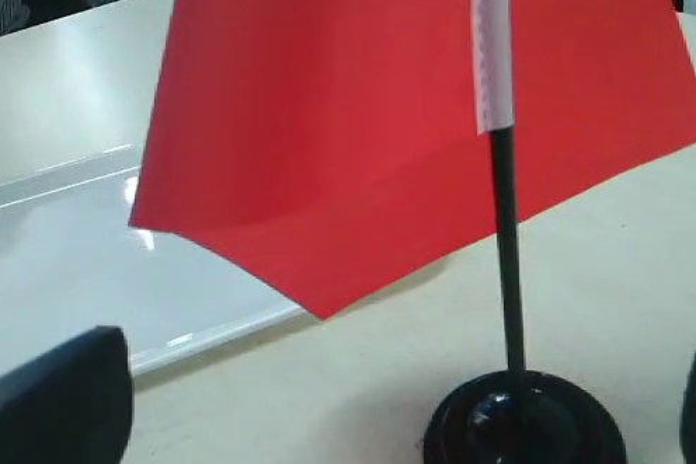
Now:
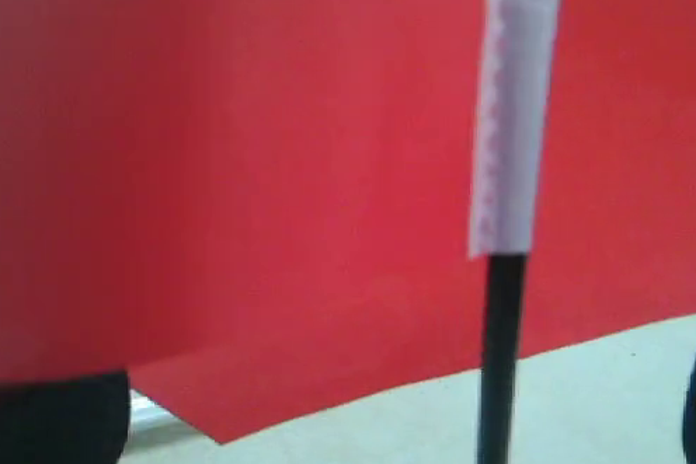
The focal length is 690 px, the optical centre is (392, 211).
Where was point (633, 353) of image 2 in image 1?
[621, 225]
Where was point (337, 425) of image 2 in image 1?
[399, 308]
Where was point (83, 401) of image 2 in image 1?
on the gripper
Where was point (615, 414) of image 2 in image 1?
[609, 269]
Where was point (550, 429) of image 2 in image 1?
[560, 287]
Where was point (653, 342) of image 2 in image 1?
[636, 214]
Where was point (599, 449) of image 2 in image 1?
[599, 295]
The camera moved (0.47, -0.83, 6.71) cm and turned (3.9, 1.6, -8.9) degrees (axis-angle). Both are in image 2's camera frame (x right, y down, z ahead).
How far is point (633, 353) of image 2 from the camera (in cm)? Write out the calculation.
In image 1: (621, 225)
Lens distortion: small
Without the rotation = (621, 225) rotated by (-3.9, -1.6, 8.9) degrees = (593, 305)
Parallax in y = 305 - 353 = -48 px
Pixels from centre = 305 - 211 = 94 px
Depth = (focal length · move down - pixels from centre · move ahead) / parallax = (690 · (-0.83) - 94 · 6.71) / (-48) = (-572.7 - 630.74) / (-48) = -1203.44 / (-48) = 25.1 cm
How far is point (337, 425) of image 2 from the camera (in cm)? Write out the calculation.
In image 1: (399, 308)
Lens distortion: small
Without the rotation = (399, 308) rotated by (-3.9, -1.6, 8.9) degrees = (361, 355)
Parallax in y = 355 - 425 = -70 px
Pixels from centre = 355 - 211 = 144 px
Depth = (focal length · move down - pixels from centre · move ahead) / parallax = (690 · (-0.83) - 144 · 6.71) / (-70) = (-572.7 - 966.24) / (-70) = -1538.94 / (-70) = 22.0 cm
